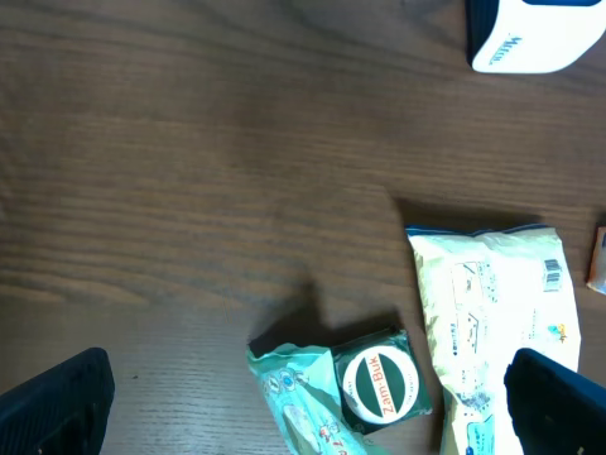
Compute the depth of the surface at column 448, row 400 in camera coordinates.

0.282m.

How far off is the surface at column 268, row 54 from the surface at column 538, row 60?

0.219m.

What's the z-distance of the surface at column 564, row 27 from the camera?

0.296m.

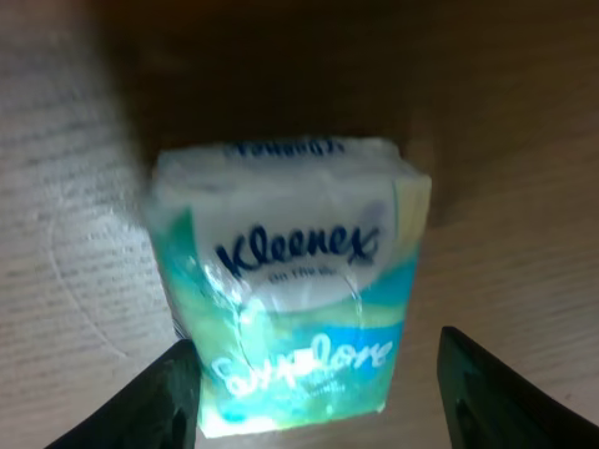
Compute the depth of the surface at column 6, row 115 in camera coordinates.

0.079m.

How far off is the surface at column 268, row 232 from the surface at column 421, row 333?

0.091m.

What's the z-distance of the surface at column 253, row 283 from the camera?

0.078m.

